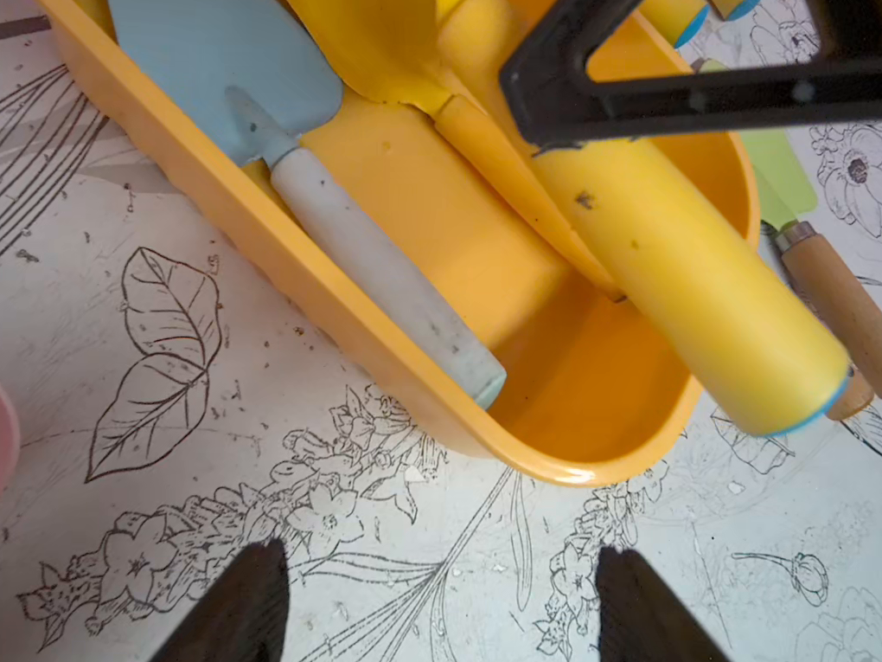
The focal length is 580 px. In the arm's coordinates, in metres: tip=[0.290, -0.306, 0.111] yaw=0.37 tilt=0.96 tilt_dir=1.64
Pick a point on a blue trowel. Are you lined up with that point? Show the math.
Blue trowel: pixel (216, 19)
Where the gripper would land, going straight down: (316, 558)
Error right in the picture ≈ -0.054 m
Error up in the picture ≈ 0.153 m
Picture right, in the arm's axes = (cos(yaw), sin(yaw)) = (cos(0.37), sin(0.37)) = (0.932, 0.362)
Picture up, in the arm's axes = (-sin(yaw), cos(yaw)) = (-0.362, 0.932)
Move = error right * picture right + error up * picture up = -0.054 * (0.932, 0.362) + 0.153 * (-0.362, 0.932) = (-0.106, 0.123) m
Target = tip + move = (0.290, -0.306) + (-0.106, 0.123) = (0.184, -0.183) m
Distance to move = sqrt((-0.106)^2 + 0.123^2) = 0.162 m
Lined up (within 0.02 m)? 0.162 >= 0.02, so no
